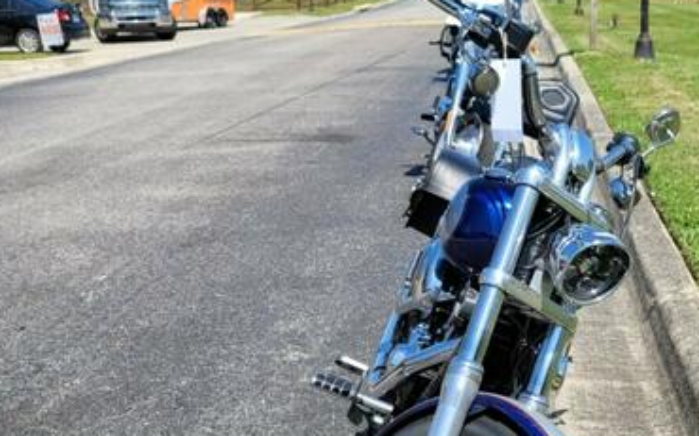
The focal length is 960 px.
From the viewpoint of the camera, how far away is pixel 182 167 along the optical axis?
9.16m

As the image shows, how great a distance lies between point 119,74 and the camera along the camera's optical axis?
19.6m

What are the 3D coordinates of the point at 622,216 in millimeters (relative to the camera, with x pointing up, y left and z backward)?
(7, -875, -3023)

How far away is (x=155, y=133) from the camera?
11.4 metres

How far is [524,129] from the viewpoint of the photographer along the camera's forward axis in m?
3.20

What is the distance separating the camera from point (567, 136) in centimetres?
271

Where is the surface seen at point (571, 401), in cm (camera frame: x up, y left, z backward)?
(-78, -94, -401)

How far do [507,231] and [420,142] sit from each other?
7.69 m

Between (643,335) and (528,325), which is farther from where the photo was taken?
(643,335)

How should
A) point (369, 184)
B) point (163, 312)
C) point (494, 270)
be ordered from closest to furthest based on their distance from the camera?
point (494, 270), point (163, 312), point (369, 184)

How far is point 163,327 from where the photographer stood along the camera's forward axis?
4.97m

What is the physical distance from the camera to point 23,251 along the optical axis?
6.49 metres

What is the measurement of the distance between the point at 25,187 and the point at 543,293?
22.8 ft

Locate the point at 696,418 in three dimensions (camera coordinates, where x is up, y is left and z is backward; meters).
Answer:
(-0.76, -1.31, -3.52)

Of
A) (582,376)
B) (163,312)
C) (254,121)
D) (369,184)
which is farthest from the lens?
(254,121)

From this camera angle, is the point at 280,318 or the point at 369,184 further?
the point at 369,184

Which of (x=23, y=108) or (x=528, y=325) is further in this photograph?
(x=23, y=108)

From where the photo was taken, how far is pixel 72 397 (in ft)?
13.8

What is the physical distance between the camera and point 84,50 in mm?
27056

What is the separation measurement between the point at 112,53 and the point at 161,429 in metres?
22.5

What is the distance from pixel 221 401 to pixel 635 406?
174 centimetres

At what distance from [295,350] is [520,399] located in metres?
2.20

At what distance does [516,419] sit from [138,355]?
9.14ft
